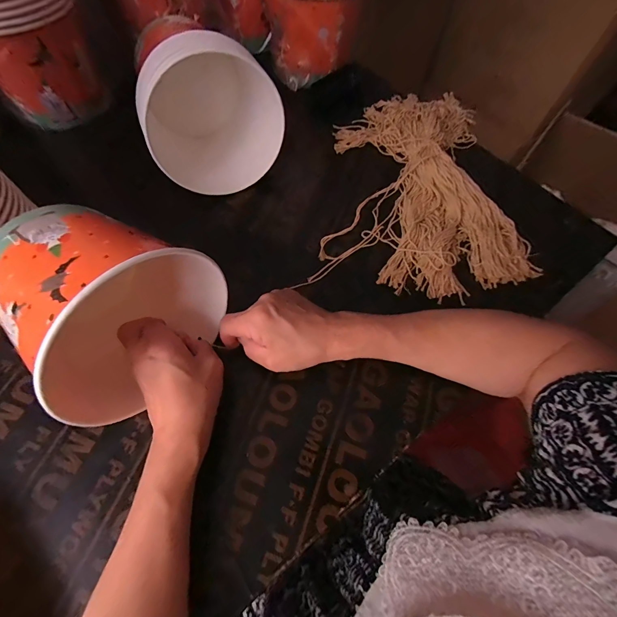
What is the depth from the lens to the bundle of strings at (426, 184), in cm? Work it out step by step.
Edges: (397, 96), (461, 297)
Real span across the line of sight ≈ 30.4 cm
Span in pixels = √((461 − 397)² + (297 − 96)²) = 211 px
Focal length ≈ 320 px
Depth = focal length × real span ÷ span in pixels = 320 × 30.4 ÷ 211 = 46.1 cm
